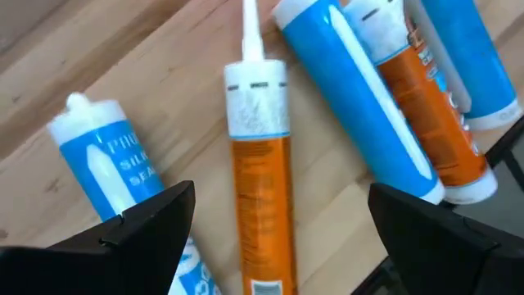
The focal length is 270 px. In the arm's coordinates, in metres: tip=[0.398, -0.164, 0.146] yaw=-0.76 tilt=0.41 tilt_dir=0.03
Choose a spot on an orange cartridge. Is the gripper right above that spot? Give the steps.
Orange cartridge: pixel (261, 184)
Going straight down, the gripper lands at: (238, 166)
Offset right in the image ≈ 0.016 m
Offset up in the image ≈ -0.014 m
Image right, in the arm's axes = (cos(yaw), sin(yaw)) = (cos(-0.76), sin(-0.76)) = (0.725, -0.689)
Image up, in the arm's axes = (-sin(yaw), cos(yaw)) = (0.689, 0.725)
Move = offset right × image right + offset up × image up = 0.016 × (0.725, -0.689) + (-0.014) × (0.689, 0.725) = (0.002, -0.021) m
New position = tip + move = (0.398, -0.164) + (0.002, -0.021) = (0.400, -0.185) m
Distance to move = √(0.002² + (-0.021)²) = 0.021 m
Lined up (within 0.02 m)? 0.021 ≥ 0.02, so no
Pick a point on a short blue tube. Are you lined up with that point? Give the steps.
Short blue tube: pixel (123, 164)
Going straight down, the gripper lands at: (238, 166)
Offset right in the image ≈ -0.083 m
Offset up in the image ≈ 0.006 m
Image right, in the arm's axes = (cos(yaw), sin(yaw)) = (cos(-0.76), sin(-0.76)) = (0.725, -0.689)
Image up, in the arm's axes = (-sin(yaw), cos(yaw)) = (0.689, 0.725)
Move = offset right × image right + offset up × image up = -0.083 × (0.725, -0.689) + 0.006 × (0.689, 0.725) = (-0.056, 0.062) m
New position = tip + move = (0.398, -0.164) + (-0.056, 0.062) = (0.342, -0.102) m
Distance to move = √((-0.056)² + 0.062²) = 0.084 m
Lined up (within 0.02 m)? 0.084 ≥ 0.02, so no
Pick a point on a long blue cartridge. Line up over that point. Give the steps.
Long blue cartridge: pixel (355, 90)
Going straight down, the gripper lands at: (238, 166)
Offset right in the image ≈ 0.095 m
Offset up in the image ≈ 0.061 m
Image right, in the arm's axes = (cos(yaw), sin(yaw)) = (cos(-0.76), sin(-0.76)) = (0.725, -0.689)
Image up, in the arm's axes = (-sin(yaw), cos(yaw)) = (0.689, 0.725)
Move = offset right × image right + offset up × image up = 0.095 × (0.725, -0.689) + 0.061 × (0.689, 0.725) = (0.111, -0.021) m
New position = tip + move = (0.398, -0.164) + (0.111, -0.021) = (0.509, -0.185) m
Distance to move = √(0.111² + (-0.021)²) = 0.113 m
Lined up before the move (within 0.02 m)? 0.113 ≥ 0.02, so no
